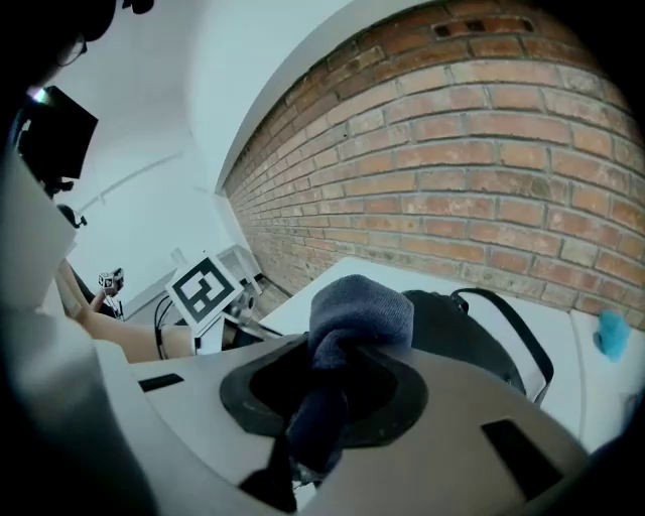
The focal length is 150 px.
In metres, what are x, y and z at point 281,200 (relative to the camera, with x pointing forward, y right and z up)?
(0.822, -0.251, 0.340)

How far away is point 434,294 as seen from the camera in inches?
8.34

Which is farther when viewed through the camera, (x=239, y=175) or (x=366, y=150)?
(x=239, y=175)

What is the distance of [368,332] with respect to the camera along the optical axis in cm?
8.8

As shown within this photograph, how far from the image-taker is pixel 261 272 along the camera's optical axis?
225.9 centimetres

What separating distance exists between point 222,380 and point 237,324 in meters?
0.108

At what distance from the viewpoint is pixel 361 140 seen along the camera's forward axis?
0.366 metres

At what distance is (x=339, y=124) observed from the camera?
0.378 meters

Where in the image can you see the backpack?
(469, 329)

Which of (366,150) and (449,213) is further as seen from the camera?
(366,150)

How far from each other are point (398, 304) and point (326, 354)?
0.057m

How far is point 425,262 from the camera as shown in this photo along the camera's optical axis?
0.414 m

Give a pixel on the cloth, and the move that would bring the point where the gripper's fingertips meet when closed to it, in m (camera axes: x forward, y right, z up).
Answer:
(357, 307), offset (-0.015, 0.027, 0.022)

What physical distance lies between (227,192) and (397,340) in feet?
7.385

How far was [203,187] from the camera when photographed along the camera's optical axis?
5.127ft

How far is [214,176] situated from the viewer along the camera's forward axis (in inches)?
47.02

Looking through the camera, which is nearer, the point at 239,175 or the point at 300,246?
the point at 300,246

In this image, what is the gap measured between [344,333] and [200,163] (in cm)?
246.9

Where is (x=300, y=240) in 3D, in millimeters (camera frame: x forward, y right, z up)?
(889, -145, 111)
